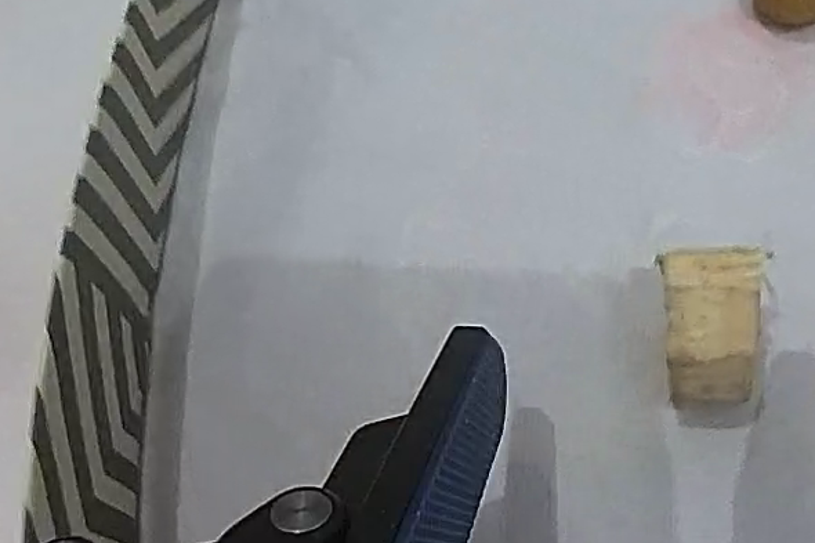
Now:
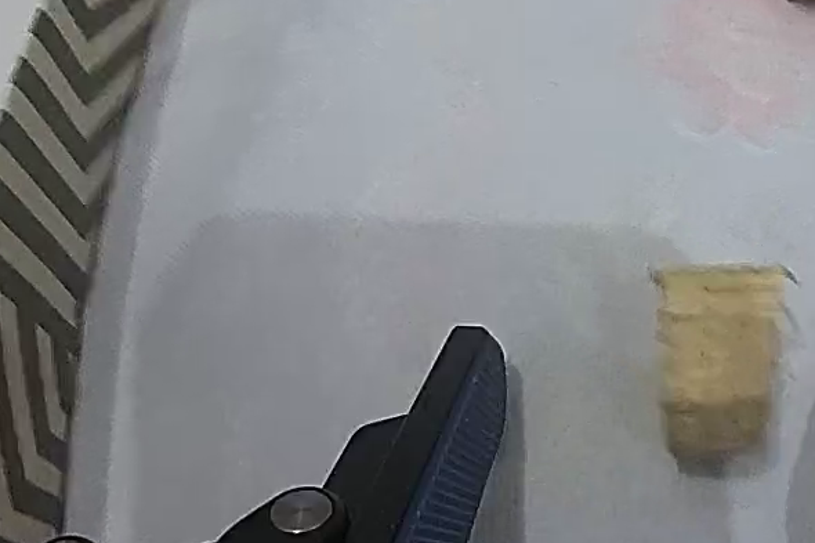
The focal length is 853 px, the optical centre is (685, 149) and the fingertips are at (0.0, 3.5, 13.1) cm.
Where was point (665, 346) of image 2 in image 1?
[670, 313]
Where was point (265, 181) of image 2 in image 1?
[308, 197]
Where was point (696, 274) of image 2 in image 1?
[694, 254]
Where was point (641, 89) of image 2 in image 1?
[640, 108]
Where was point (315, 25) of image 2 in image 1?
[347, 56]
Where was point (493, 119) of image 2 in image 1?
[511, 138]
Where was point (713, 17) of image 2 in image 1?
[700, 45]
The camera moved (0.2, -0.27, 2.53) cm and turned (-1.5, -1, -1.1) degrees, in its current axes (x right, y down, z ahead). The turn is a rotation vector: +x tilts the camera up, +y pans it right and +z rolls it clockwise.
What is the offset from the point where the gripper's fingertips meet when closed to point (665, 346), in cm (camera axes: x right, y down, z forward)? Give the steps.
Same point in image 1: (670, 313)
Lens distortion: small
With the camera's turn undone = (670, 313) rotated by (1.5, 1, 1.1) degrees = (682, 290)
Shift in y = 290 - 346 = -56 px
Pixels from centre = 290 - 149 = 141 px
Depth = (focal length · move down - pixels from centre · move ahead) / shift = (853 · (-0.27) - 141 · 2.53) / (-56) = (-230.31 - 356.73) / (-56) = -587.04 / (-56) = 10.5 cm
Right of the camera = (x - centre x) · depth / focal length = (665 - 685) · 10.5 / 853 = -0.2 cm
Down from the camera = (y - centre y) · depth / focal length = (346 - 149) · 10.5 / 853 = 2.4 cm
Offset = (right, down, depth) - fingertips = (-0.2, 2.4, 10.5) - (0.0, 3.5, 13.1) = (-0.2, -1.1, -2.6) cm
Between the fingers? maybe
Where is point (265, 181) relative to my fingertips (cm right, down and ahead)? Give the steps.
Same point in image 1: (308, 197)
Lens distortion: too large to triangulate
Estimated depth ≈ 14.0 cm
Right of the camera ≈ -7.5 cm
Down from the camera ≈ 0.6 cm
Offset = (right, down, depth) - fingertips = (-7.5, 0.6, 14.0) - (0.0, 3.5, 13.1) = (-7.5, -2.9, 0.9) cm
Between the fingers? no
